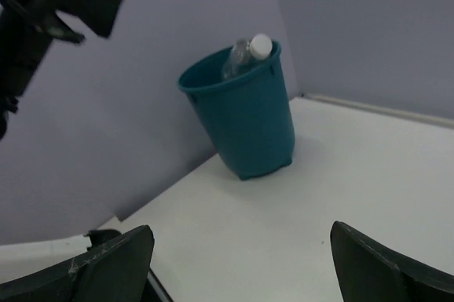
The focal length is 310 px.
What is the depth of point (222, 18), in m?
0.84
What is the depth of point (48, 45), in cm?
38.7
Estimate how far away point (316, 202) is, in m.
0.65
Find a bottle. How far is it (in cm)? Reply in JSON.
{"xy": [247, 52], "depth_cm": 61.4}
